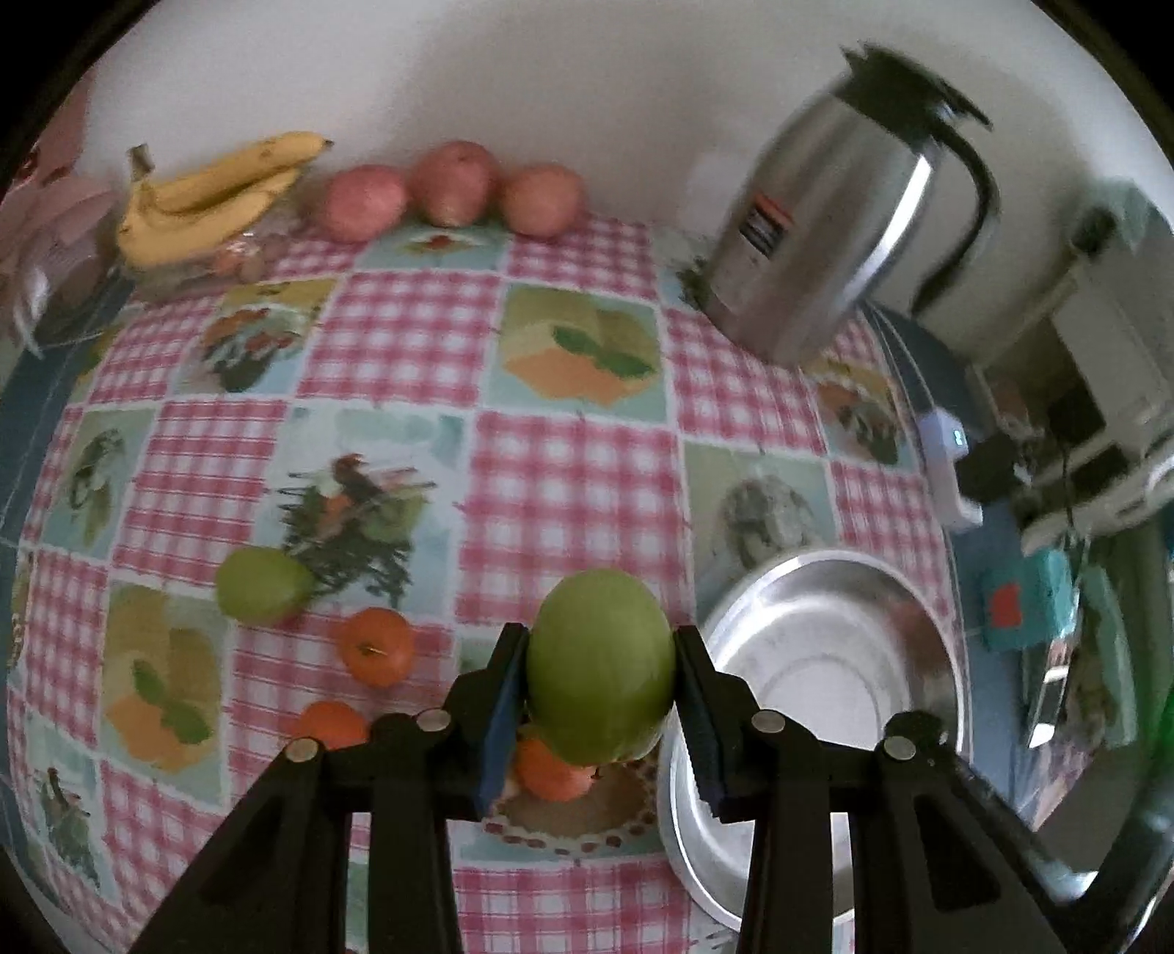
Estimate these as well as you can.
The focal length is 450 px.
Prompt: If the robot was trying to centre the silver plate near (833, 641), did its aim overshoot to the left?
Response: yes

Prompt: For a person standing where the camera is and facing the same way, which hand, right or left, is nearer to the silver plate near (833, 641)?
Response: right

